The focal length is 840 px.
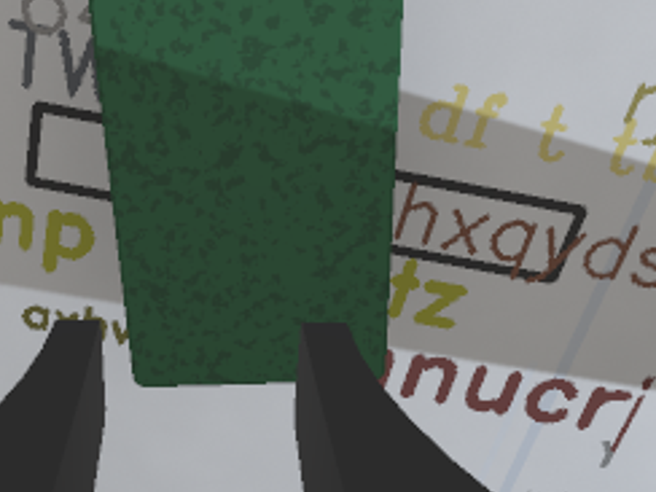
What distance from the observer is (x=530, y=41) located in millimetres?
210

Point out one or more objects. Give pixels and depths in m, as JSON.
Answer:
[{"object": "sponge", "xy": [251, 157], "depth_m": 0.173}]

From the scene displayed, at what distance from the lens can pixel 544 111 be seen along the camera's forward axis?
0.218m

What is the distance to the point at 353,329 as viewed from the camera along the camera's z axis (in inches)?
7.58

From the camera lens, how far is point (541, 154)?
0.223 metres

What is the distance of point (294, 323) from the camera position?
0.191 meters

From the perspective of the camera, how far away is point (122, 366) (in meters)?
0.237

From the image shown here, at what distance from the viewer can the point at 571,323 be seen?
0.245 m

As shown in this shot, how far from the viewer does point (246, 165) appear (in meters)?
0.173
